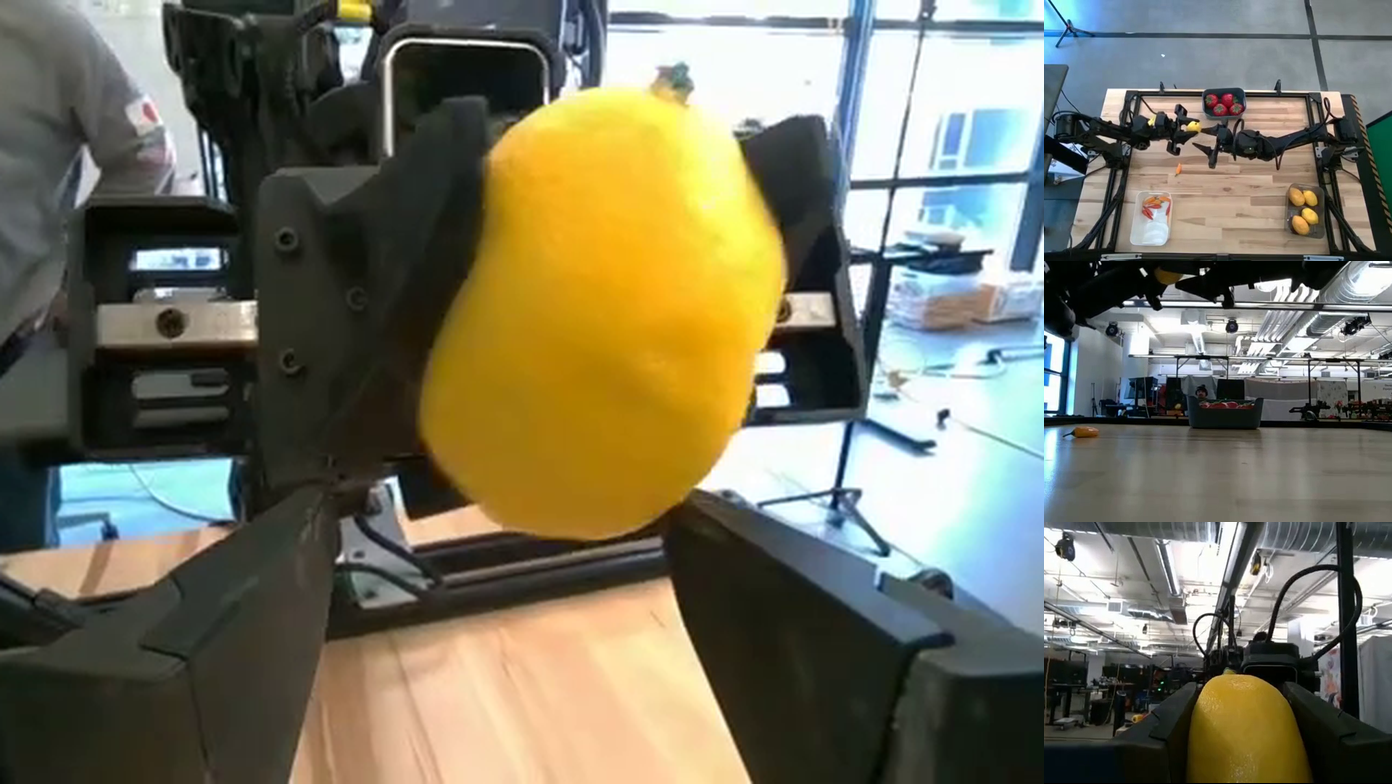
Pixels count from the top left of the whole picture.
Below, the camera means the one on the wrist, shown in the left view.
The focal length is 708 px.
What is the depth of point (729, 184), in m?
0.085
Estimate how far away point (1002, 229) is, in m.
4.518
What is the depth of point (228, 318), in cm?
15.0
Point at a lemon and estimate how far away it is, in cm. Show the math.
Position in the image: (609, 306)
Endpoints: (471, 273), (756, 359)
Apparent size = sqrt((756 - 471)**2 + (359 - 273)**2) = 298 px
Physical size ~ 3.7 cm
Depth = focal length * physical size / apparent size = 708 * 3.7 / 298 = 8.8 cm
